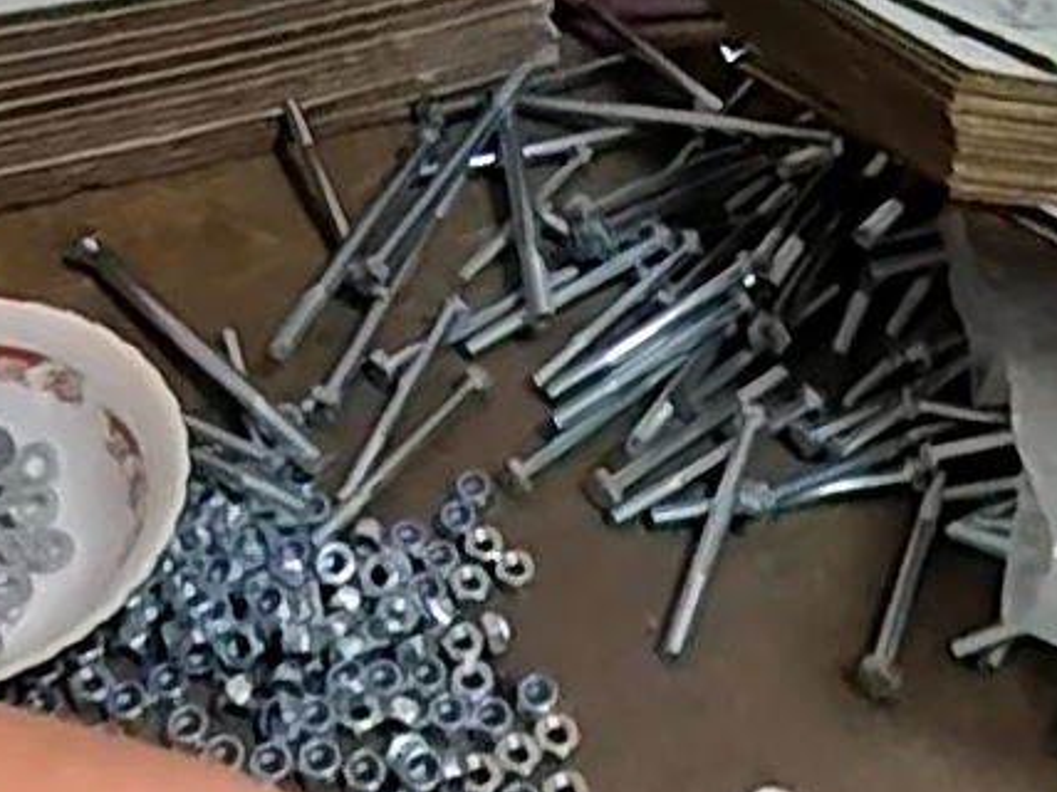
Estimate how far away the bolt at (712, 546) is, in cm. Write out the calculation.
Opposite edges: (757, 402), (666, 660)
Actual size ~ 9.0 cm
Apparent size = sqrt((757 - 666)**2 + (660 - 402)**2) = 274 px
Focal length ~ 1500 px
Distance from the camera = focal length * actual size / apparent size = 1500 * 9.0 / 274 = 49.3 cm
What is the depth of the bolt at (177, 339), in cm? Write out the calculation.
Opposite edges: (73, 243), (321, 465)
Actual size ~ 12.1 cm
Apparent size = sqrt((321 - 73)**2 + (465 - 243)**2) = 333 px
Distance from the camera = focal length * actual size / apparent size = 1500 * 12.1 / 333 = 54.5 cm
